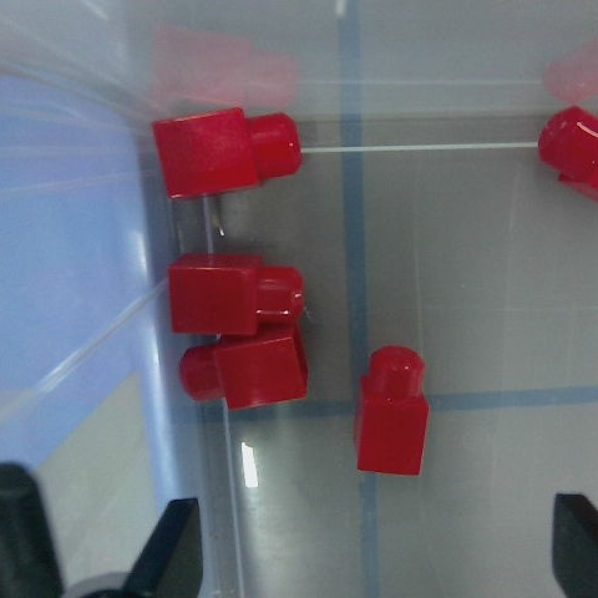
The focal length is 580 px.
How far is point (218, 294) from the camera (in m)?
0.316
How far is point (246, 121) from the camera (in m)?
0.309
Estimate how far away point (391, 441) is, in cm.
35.6
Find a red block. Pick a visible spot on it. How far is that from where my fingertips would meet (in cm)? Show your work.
Where the fingertips would meet: pixel (373, 508), depth ~ 16.0 cm
Red block: pixel (390, 429), depth ~ 35.3 cm
Ahead = object depth - fingertip depth = 35.3 - 16.0 = 19.3 cm
Right of the fingertips ~ 2.6 cm
Down from the fingertips ~ 2.1 cm
Distance = sqrt(ahead**2 + right**2 + down**2) = sqrt(19.3**2 + 2.6**2 + 2.1**2) = 19.6 cm
